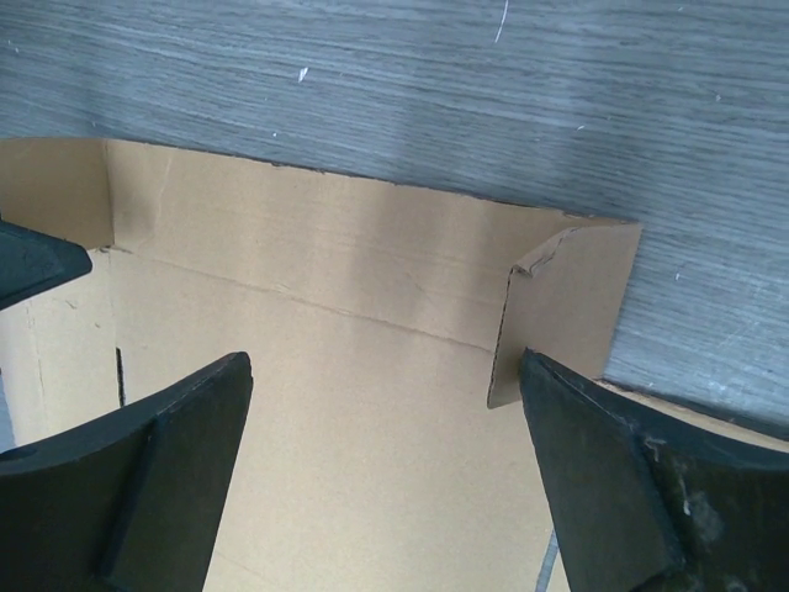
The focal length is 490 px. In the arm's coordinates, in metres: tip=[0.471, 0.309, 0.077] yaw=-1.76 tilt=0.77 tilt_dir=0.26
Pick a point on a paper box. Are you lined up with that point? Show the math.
Paper box: pixel (374, 299)
Spot straight below the gripper: (437, 319)
Offset right in the picture ~ -0.029 m
Offset up in the picture ~ 0.006 m
Picture right, in the arm's axes = (cos(yaw), sin(yaw)) = (cos(-1.76), sin(-1.76)) = (-0.188, -0.982)
Picture up, in the arm's axes = (-sin(yaw), cos(yaw)) = (0.982, -0.188)
Move = offset right * picture right + offset up * picture up = -0.029 * (-0.188, -0.982) + 0.006 * (0.982, -0.188) = (0.011, 0.027) m
New position = tip + move = (0.471, 0.309) + (0.011, 0.027) = (0.482, 0.336) m
Distance to move = sqrt(0.011**2 + 0.027**2) = 0.029 m
Lined up (within 0.02 m)? 0.029 >= 0.02, so no
